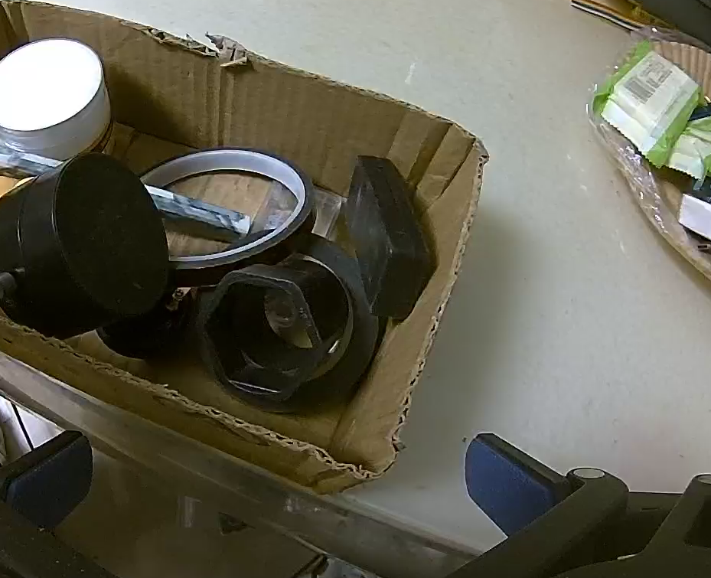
Which one is farther, camera-wise: point (328, 104) or point (651, 97)?
Options: point (651, 97) | point (328, 104)
point (651, 97)
What's the range from the camera to point (261, 259)?
Options: 21.2 cm | 9.8 cm | 45.8 cm
21.2 cm
What distance is point (219, 114) from the camera at?
Options: 24.7 cm | 52.2 cm | 11.7 cm
24.7 cm
